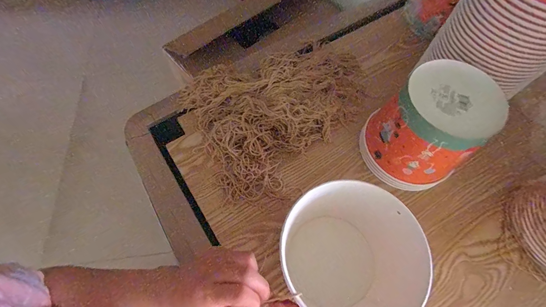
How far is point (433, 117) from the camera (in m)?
0.358
